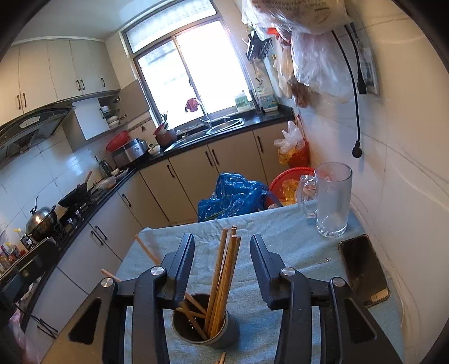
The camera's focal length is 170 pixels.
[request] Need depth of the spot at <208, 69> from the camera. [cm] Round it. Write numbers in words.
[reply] one hundred forty-eight centimetres
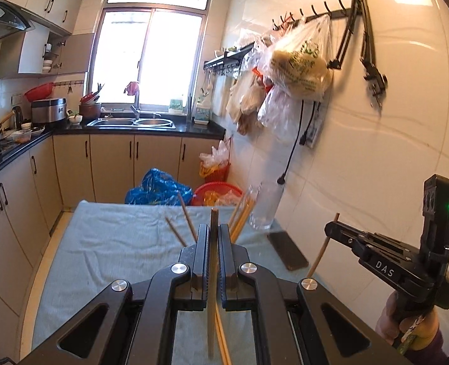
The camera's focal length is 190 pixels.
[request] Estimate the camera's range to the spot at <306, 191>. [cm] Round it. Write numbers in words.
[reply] seventy-three centimetres
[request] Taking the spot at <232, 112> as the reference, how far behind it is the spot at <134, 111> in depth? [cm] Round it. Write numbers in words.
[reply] forty-one centimetres
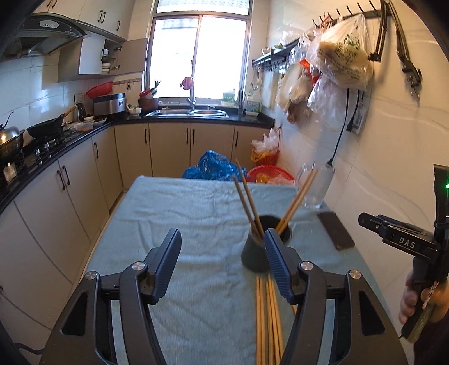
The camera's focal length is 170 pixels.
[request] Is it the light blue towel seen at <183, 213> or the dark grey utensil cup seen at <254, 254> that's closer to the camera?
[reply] the dark grey utensil cup
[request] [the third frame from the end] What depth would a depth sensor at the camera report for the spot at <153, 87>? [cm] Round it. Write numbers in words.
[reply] one hundred sixty-three centimetres
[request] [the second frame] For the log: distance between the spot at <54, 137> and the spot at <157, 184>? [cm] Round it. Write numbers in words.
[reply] one hundred four centimetres
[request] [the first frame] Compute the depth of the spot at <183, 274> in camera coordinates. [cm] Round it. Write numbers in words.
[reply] eight centimetres
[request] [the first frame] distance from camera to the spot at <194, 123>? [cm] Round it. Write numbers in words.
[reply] one hundred eighty-one centimetres
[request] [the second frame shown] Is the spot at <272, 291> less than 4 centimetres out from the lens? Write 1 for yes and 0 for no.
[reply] 0
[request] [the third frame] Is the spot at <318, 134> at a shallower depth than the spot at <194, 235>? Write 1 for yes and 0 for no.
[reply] 0
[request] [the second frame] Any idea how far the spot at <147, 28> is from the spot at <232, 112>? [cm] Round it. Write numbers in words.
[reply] one hundred forty centimetres
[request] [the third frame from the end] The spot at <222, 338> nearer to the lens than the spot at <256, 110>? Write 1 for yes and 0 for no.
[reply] 1
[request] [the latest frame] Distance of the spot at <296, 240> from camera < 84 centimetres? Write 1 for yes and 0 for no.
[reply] 1
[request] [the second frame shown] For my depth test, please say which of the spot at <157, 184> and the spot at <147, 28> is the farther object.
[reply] the spot at <147, 28>
